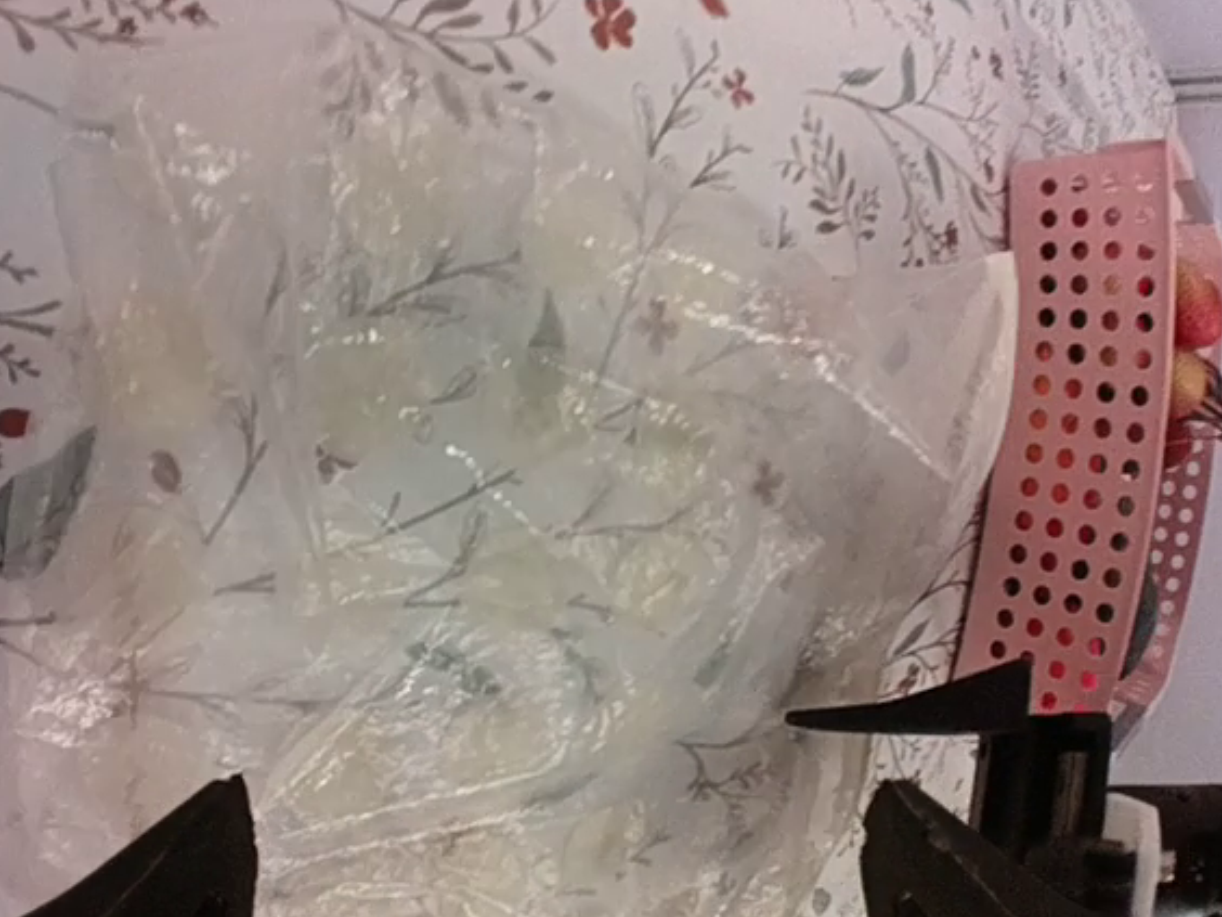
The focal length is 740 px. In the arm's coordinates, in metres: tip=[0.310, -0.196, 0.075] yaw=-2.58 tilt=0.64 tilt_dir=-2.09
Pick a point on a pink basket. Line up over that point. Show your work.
Pink basket: pixel (1080, 499)
Going straight down, the gripper lands at: (376, 650)
Error right in the picture ≈ 0.271 m
Error up in the picture ≈ 0.006 m
Picture right, in the arm's axes = (cos(yaw), sin(yaw)) = (cos(-2.58), sin(-2.58)) = (-0.846, -0.533)
Picture up, in the arm's axes = (-sin(yaw), cos(yaw)) = (0.533, -0.846)
Move = error right × picture right + error up × picture up = 0.271 × (-0.846, -0.533) + 0.006 × (0.533, -0.846) = (-0.226, -0.150) m
Target = tip + move = (0.310, -0.196) + (-0.226, -0.150) = (0.084, -0.346) m
Distance to move = √((-0.226)² + (-0.150)²) = 0.271 m
Already lined up (within 0.02 m)? 0.271 ≥ 0.02, so no
